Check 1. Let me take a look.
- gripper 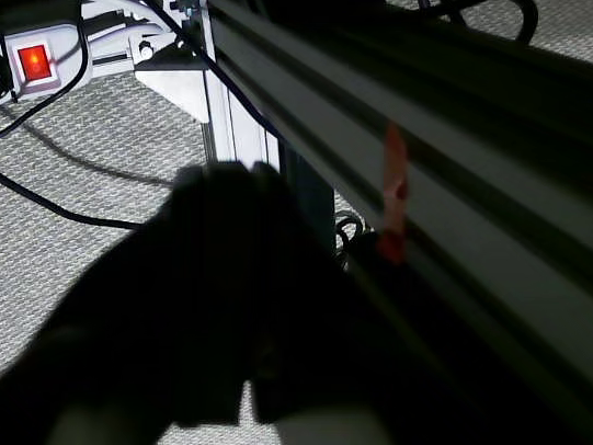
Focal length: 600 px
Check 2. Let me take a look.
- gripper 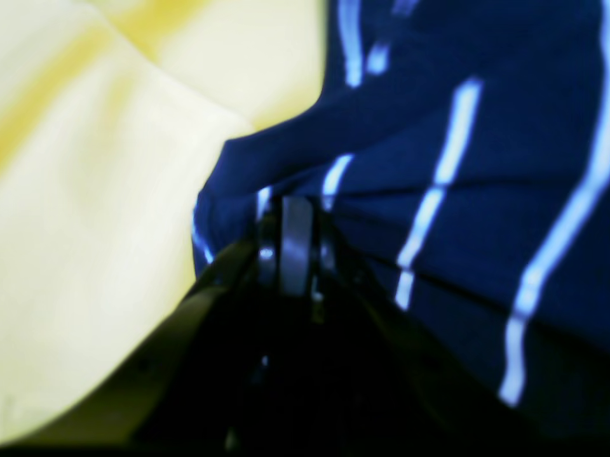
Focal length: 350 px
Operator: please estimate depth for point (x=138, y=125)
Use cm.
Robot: 13.5 centimetres
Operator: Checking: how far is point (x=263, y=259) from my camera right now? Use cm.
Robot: 9.6 centimetres
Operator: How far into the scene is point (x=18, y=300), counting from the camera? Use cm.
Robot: 12.6 centimetres
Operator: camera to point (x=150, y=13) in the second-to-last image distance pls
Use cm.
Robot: 45.1 centimetres
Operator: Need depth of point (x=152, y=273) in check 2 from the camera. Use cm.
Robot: 12.6 centimetres
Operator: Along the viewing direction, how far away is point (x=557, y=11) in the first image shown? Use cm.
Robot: 66.8 centimetres
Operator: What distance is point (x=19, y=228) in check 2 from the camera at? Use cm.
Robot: 13.0 centimetres
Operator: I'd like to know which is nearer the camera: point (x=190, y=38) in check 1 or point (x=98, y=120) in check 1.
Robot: Point (x=190, y=38) in check 1
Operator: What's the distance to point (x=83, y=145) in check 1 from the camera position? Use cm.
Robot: 55.9 centimetres
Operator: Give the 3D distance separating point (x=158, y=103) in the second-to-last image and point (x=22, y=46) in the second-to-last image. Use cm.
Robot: 15.6 centimetres
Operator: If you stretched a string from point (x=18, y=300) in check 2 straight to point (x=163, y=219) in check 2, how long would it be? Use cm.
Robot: 6.4 centimetres
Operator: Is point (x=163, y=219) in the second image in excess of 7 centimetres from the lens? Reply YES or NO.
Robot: YES
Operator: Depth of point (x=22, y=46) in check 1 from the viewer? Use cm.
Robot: 42.9 centimetres
